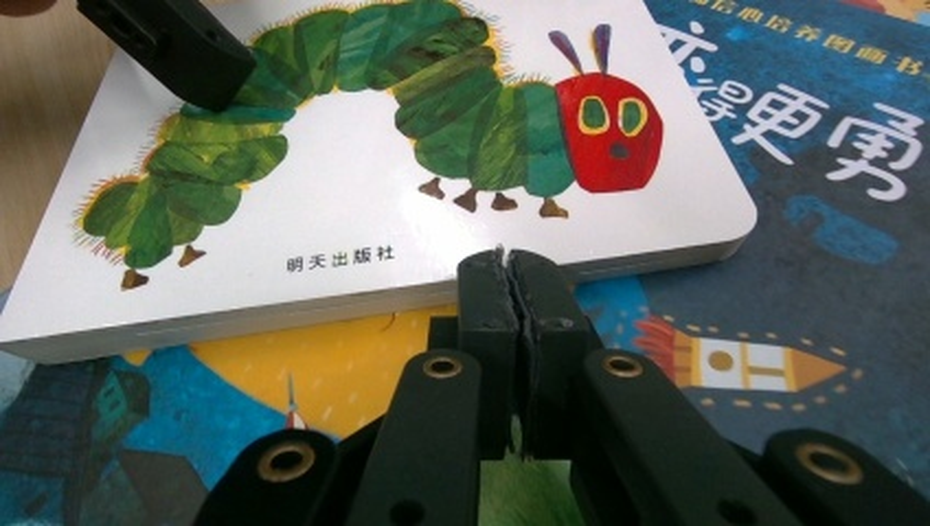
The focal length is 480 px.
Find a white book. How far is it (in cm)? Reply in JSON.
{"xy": [281, 187], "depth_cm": 11.1}
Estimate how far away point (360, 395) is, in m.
0.108
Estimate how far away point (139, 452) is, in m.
0.107
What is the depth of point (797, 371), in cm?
10.1
